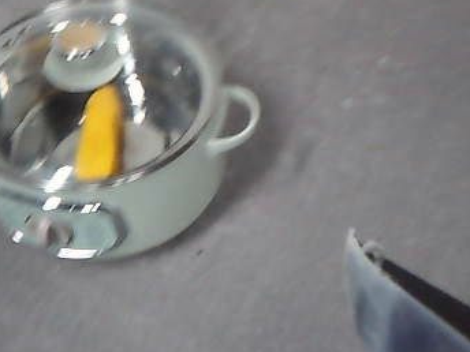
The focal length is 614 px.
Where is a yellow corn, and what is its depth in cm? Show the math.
Pixel: (100, 131)
Endpoints: (80, 132), (123, 134)
Span in pixels = √((123 − 80)² + (134 − 132)²) = 43 px
True span ≈ 4.2 cm
Depth = focal length × true span / span in pixels = 614 × 4.2 / 43 = 60.0 cm
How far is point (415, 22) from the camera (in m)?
0.771
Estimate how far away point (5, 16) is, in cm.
82.5
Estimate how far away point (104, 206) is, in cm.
49.6
